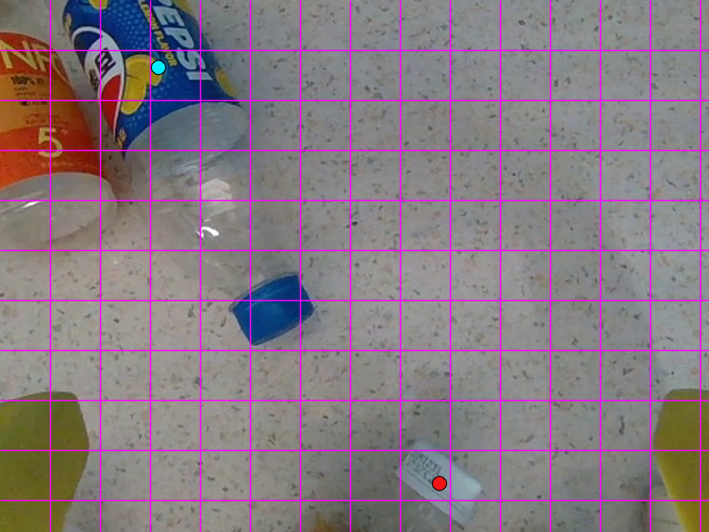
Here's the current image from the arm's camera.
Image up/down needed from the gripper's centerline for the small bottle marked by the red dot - Down
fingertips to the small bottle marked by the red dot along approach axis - 7.5 cm
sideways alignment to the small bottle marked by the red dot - 2.7 cm to the right
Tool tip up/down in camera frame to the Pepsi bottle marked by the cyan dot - Up
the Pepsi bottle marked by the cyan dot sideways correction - 8.5 cm to the left
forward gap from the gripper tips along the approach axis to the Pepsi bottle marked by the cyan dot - 17.0 cm
